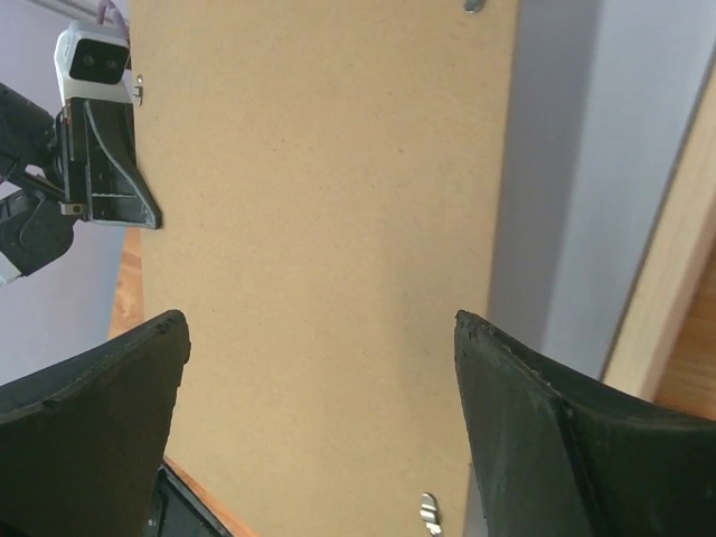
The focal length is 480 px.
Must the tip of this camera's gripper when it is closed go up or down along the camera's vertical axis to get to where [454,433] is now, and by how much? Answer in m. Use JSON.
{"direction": "down", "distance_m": 0.054}

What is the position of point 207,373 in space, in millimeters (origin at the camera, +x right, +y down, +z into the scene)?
(-108, 75, 338)

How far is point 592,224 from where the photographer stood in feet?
0.92

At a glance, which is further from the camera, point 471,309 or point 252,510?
point 252,510

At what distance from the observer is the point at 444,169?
0.20 metres

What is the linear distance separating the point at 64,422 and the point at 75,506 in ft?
0.06

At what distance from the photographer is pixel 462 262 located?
197 mm

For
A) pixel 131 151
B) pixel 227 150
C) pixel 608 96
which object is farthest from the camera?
pixel 131 151

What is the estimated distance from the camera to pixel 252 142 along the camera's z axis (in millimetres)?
275

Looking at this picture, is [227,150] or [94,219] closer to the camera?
[227,150]

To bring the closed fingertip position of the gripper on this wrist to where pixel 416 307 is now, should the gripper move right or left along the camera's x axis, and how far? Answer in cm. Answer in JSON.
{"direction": "right", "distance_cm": 3.9}

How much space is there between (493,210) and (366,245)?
66 millimetres

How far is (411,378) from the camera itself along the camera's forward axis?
0.22 meters

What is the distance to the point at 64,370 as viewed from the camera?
9.4cm

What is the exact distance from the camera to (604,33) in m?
0.26

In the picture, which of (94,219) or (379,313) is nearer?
(379,313)

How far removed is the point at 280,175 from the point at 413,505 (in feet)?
0.60

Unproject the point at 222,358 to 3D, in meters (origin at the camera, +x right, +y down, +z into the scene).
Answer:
(-0.093, 0.061, 0.322)

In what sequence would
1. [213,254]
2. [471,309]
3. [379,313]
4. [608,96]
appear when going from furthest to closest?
[213,254]
[608,96]
[379,313]
[471,309]

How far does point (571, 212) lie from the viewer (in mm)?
288

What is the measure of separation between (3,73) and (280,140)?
0.81 meters

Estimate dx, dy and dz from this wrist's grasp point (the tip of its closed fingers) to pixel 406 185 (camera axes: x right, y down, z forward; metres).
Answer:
(0.034, -0.053, 0.062)

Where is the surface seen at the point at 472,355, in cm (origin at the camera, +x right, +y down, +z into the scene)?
(3.0, 2.2, 12.6)

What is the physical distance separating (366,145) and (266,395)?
0.544ft

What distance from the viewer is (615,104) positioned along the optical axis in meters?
0.26

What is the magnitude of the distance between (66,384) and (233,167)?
8.71 inches

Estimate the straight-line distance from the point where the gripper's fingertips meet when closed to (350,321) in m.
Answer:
0.09
